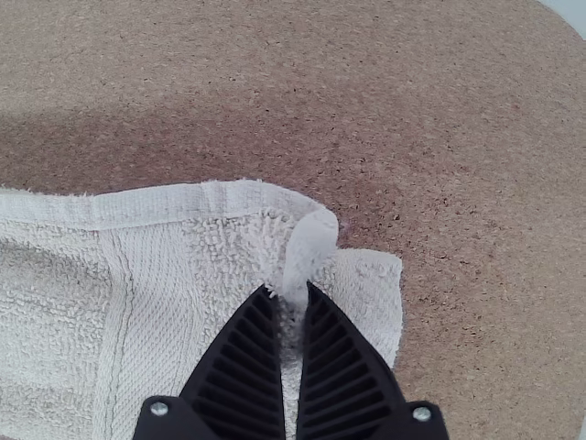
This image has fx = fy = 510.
Question: What's the depth of the surface at 425,29 in this frame? Tell me briefly.
Answer: Estimated at 6.7 inches.

Question: What's the depth of the surface at 239,424 in this frame? Tell me briefly.
Answer: Estimated at 3.8 inches.

Question: What's the depth of the surface at 565,46 in this frame? Tell me briefly.
Answer: Estimated at 6.8 inches.

Question: What's the depth of the surface at 253,71 in this frame? Tell me briefly.
Answer: Estimated at 6.5 inches.

Question: What's the depth of the surface at 53,22 in this frame? Tell me briefly.
Answer: Estimated at 6.5 inches.

Question: What's the depth of the surface at 526,147 in this frame? Tell me briefly.
Answer: Estimated at 6.6 inches.

